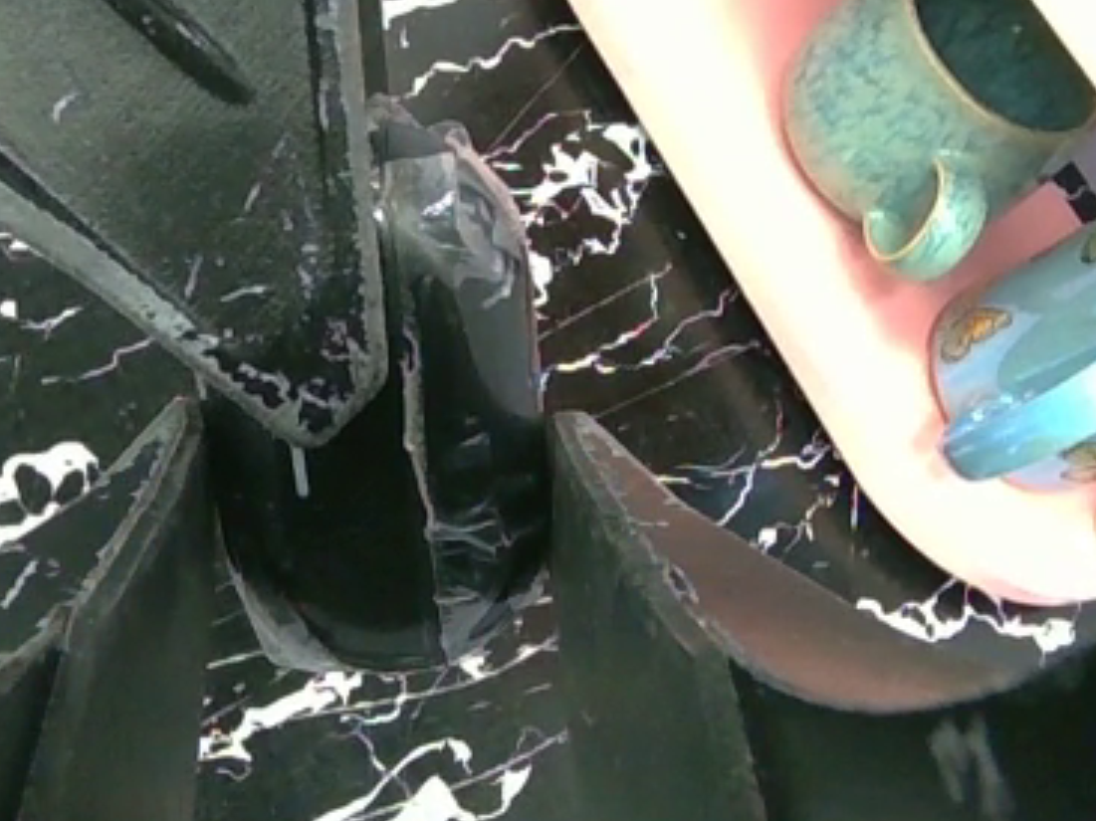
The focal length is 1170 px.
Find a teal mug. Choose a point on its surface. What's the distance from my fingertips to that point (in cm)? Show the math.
Where the fingertips would meet: pixel (386, 434), depth ≈ 14.9 cm
Teal mug: pixel (936, 97), depth ≈ 41.1 cm
Forward = object depth - fingertip depth = 41.1 - 14.9 = 26.2 cm
Right of the fingertips ≈ 19.1 cm
Down from the fingertips ≈ -8.5 cm
Distance = √(forward² + right² + down²) = √(26.2² + 19.1² + (-8.5)²) = 33.5 cm
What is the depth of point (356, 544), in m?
0.13
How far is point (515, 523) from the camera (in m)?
0.10
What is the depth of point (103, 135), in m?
0.11
